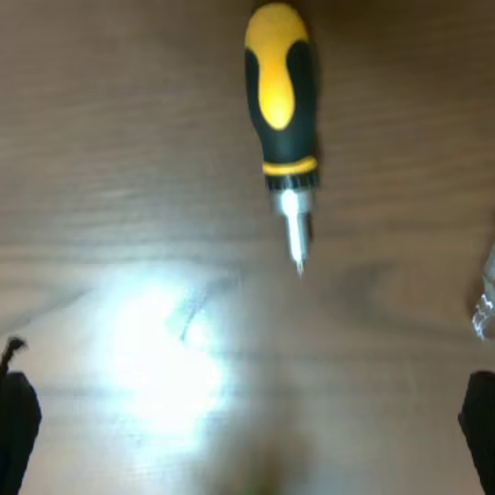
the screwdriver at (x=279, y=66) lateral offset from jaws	13 mm right
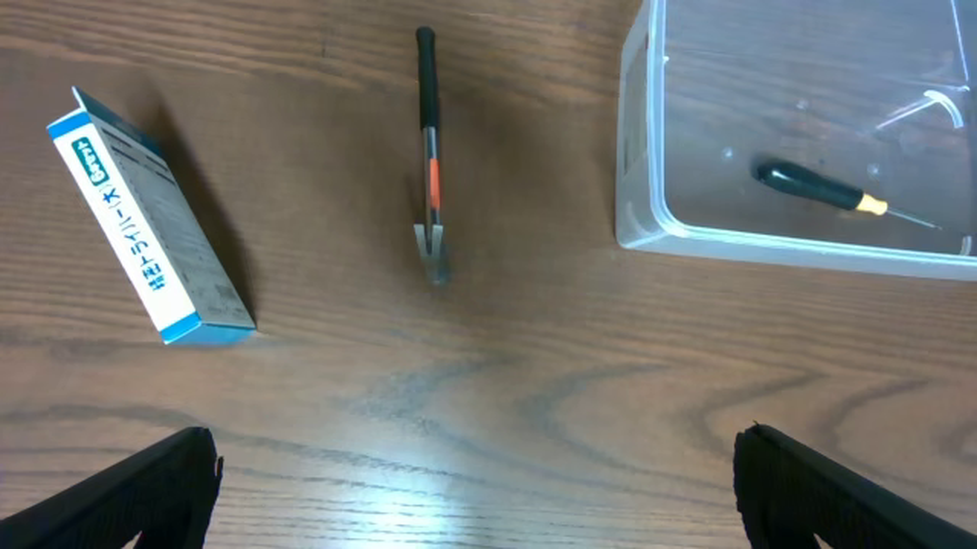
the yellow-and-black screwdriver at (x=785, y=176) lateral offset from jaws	215 mm right
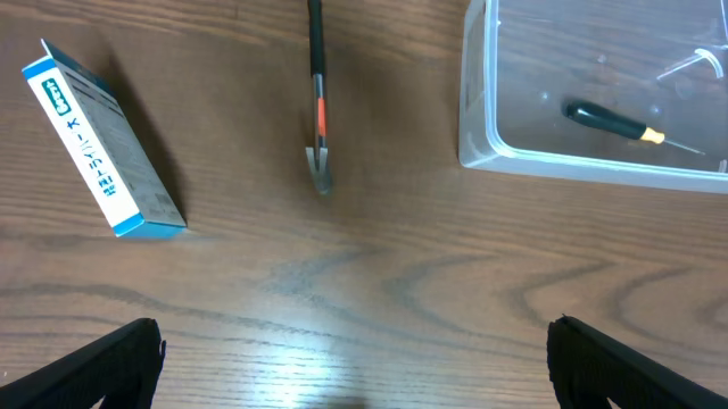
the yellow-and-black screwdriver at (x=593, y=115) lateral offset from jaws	219 mm right
